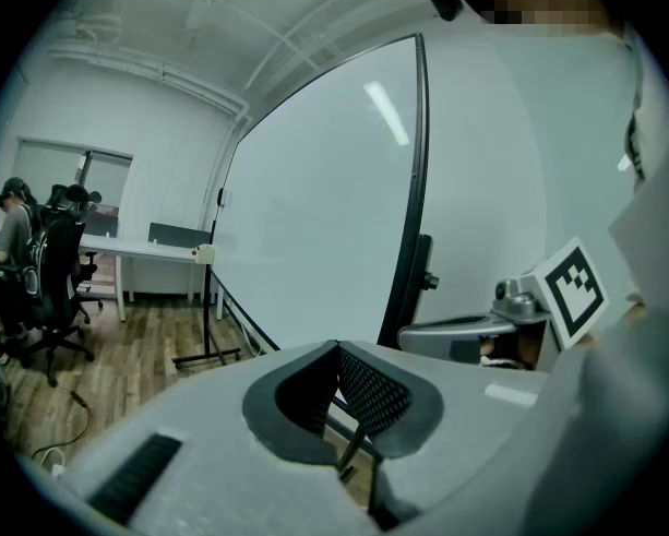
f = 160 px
Query: quick check: point 453,223 or point 243,328 closer to cam? Use a full sentence.
Result: Between point 453,223 and point 243,328, the one more in the foreground is point 453,223.
Query: Point 449,143 and point 270,207: which one is nearer to the camera? Use a full sentence.
Result: Of point 449,143 and point 270,207, nearest the camera position is point 270,207.
Query: Tell me the distance between the camera and point 252,273. Give it in millimeters. Use a full sentence.
Result: The depth of point 252,273 is 506 mm.
Query: What's the depth to point 216,317 (millimeters)? Use a full sentence.
Result: Measured from the camera, point 216,317 is 1785 mm away.
